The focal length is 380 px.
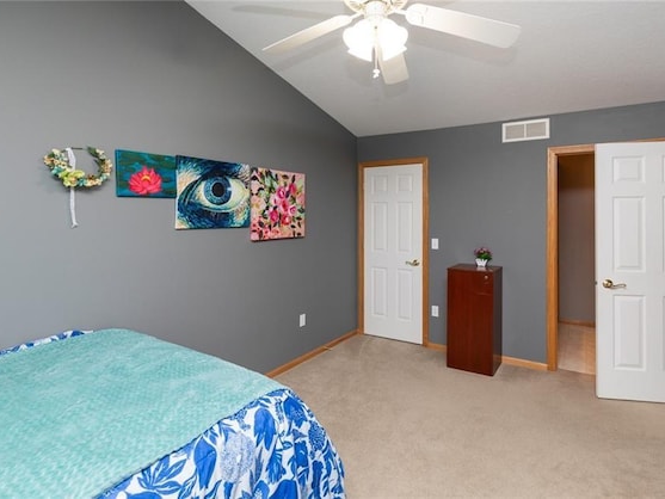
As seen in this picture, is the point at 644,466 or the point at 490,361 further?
the point at 490,361

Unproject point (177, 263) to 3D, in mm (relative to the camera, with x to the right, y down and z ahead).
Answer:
(-1065, 94, 2617)

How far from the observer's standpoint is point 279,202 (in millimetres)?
3362

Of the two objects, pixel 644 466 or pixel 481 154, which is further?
pixel 481 154

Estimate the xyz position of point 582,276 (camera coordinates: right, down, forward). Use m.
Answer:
(3.40, 0.37, 5.07)

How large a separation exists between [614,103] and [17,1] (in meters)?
4.02

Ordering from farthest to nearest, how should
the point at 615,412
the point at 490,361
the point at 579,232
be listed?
the point at 579,232 > the point at 490,361 > the point at 615,412

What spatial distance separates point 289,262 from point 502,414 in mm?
2115

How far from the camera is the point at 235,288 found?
3.03 m

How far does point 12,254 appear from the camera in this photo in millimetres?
1870

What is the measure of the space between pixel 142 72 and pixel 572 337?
5.08m

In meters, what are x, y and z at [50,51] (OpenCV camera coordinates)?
(-1.44, -1.01, 1.97)

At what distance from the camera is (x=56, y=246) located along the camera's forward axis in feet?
6.63

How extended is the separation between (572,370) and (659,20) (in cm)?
279

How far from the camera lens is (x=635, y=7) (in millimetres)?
2051

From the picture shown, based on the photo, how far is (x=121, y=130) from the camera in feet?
7.43

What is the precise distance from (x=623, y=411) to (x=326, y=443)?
96.7 inches

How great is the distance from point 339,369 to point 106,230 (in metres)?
2.25

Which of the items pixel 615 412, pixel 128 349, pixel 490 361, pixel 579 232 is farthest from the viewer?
pixel 579 232

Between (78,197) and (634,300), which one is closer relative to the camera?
(78,197)

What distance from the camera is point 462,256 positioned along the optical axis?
3.90 m

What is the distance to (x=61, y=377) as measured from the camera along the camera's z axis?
4.88 feet

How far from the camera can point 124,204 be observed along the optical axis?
2308mm
